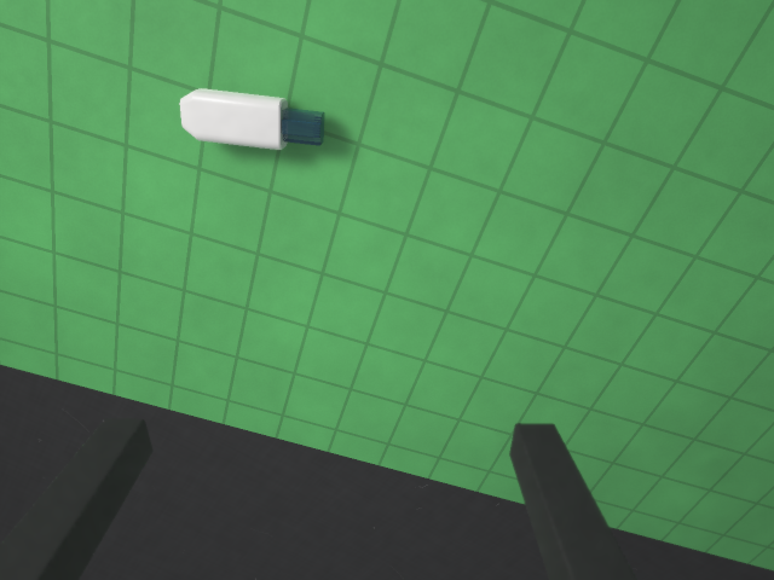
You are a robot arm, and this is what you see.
To land the fingertips on the plug, translate the gripper thirty-eight millimetres to the left, sixty-one millimetres up and one hundred one millimetres forward.
To point right at the spot at pixel (52, 70), I need to shift one hundred sixteen millimetres to the left and seventy-seven millimetres up.
In image space, the end effector points at the spot at pixel (496, 148) after moving up.
